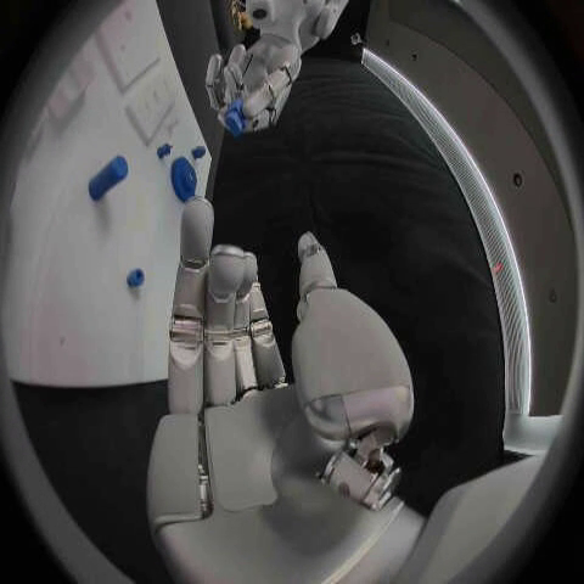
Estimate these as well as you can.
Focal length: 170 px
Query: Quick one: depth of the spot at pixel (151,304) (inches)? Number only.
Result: 6.3
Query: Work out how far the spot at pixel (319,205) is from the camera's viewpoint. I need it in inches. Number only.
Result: 31.3
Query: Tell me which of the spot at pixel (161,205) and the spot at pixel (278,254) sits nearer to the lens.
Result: spot at pixel (161,205)
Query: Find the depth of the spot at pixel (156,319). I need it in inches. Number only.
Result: 6.5
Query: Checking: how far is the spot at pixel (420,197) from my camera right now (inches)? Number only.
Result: 31.4
